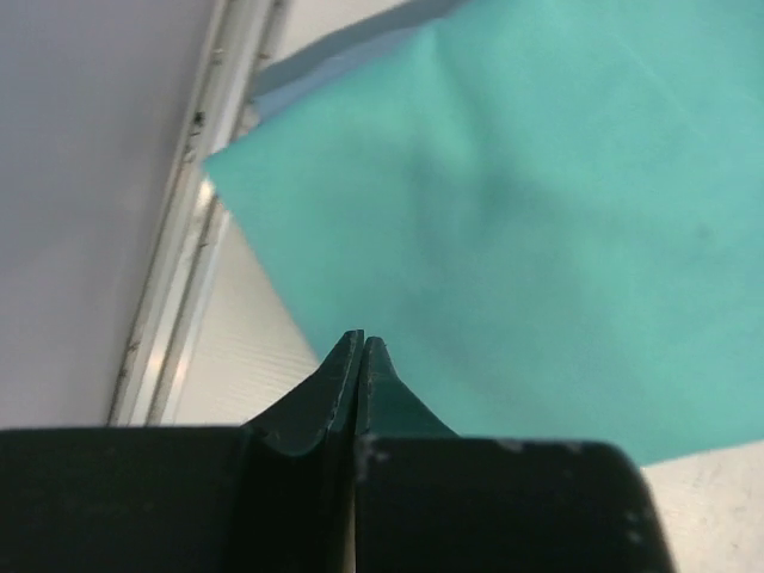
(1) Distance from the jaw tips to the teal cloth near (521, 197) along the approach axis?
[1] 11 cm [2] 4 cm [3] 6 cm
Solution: 3
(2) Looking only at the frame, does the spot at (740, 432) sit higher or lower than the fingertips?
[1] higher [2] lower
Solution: 2
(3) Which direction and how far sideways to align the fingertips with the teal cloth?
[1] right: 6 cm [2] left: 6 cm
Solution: 1
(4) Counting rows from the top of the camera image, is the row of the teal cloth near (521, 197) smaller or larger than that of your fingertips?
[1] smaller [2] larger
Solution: 1
